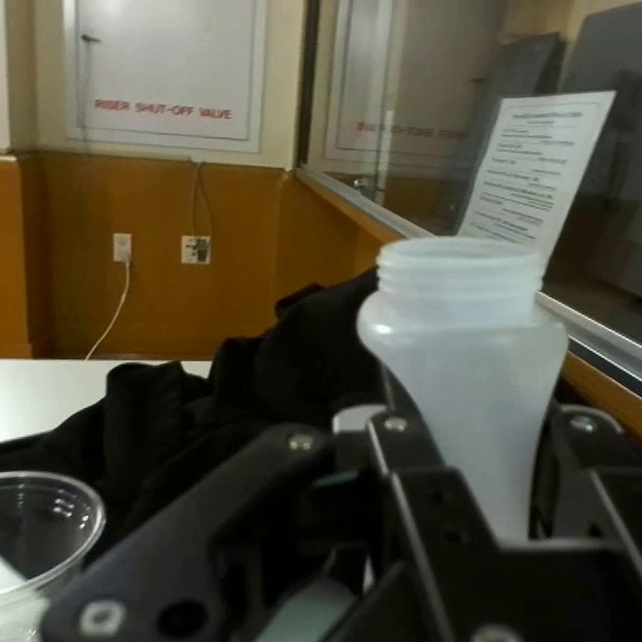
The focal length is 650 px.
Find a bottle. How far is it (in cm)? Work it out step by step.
Location: (478, 383)
Endpoints: (382, 365), (550, 400)
Apparent size = √((550 − 382)² + (400 − 365)²) = 172 px
Real size ≈ 4.0 cm
Distance = focal length × real size ÷ apparent size = 650 × 4.0 ÷ 172 = 15.1 cm
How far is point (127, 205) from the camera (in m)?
2.95
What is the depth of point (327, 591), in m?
0.10
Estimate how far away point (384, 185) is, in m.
1.55
